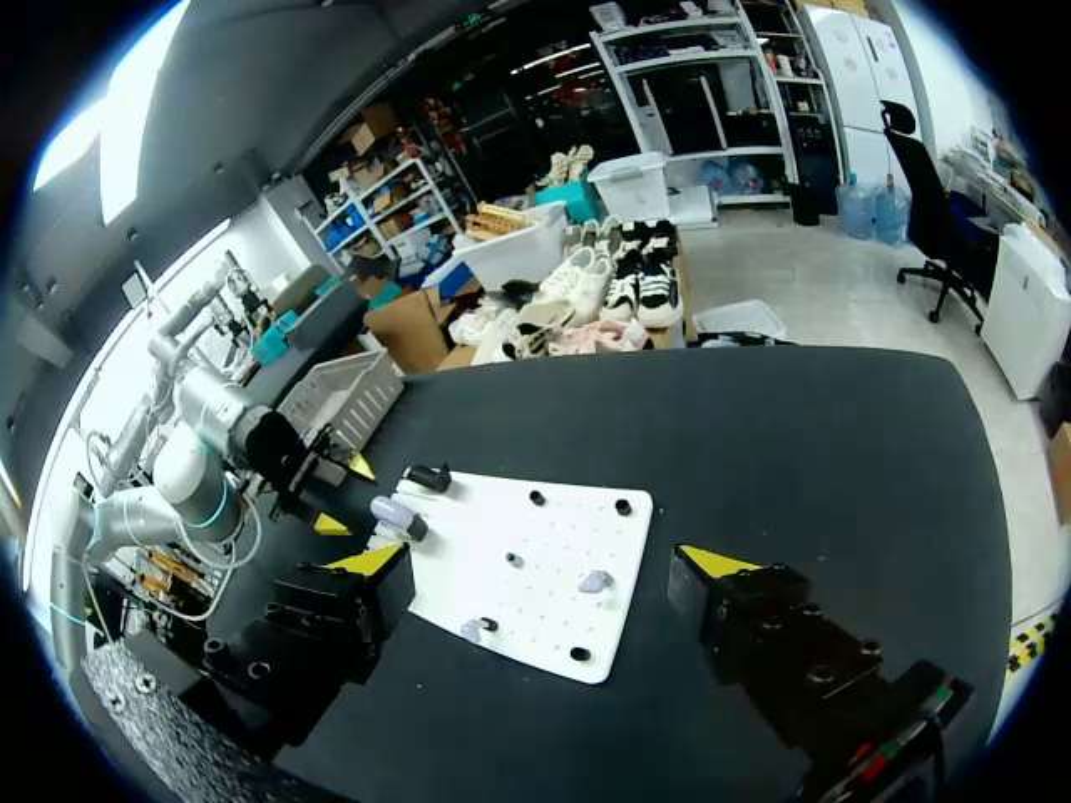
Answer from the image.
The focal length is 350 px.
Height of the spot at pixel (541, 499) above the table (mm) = 16
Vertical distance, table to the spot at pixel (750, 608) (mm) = 187
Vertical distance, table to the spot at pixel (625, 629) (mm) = 0
